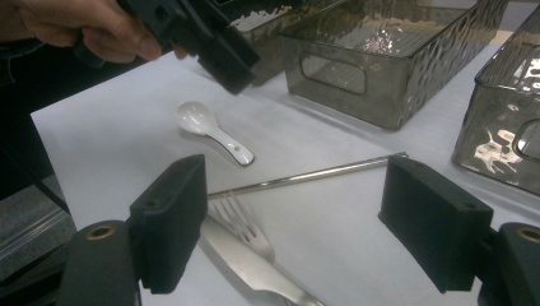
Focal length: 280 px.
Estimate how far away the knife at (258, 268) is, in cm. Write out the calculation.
Actual size ≈ 1.8 cm
Endpoints: (247, 283), (265, 260)
Apparent size = √((265 − 247)² + (283 − 260)²) = 29 px
Depth = focal length × actual size ÷ apparent size = 280 × 1.8 ÷ 29 = 17.4 cm
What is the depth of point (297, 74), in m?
0.325
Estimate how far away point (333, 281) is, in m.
0.180
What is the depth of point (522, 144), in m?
0.182
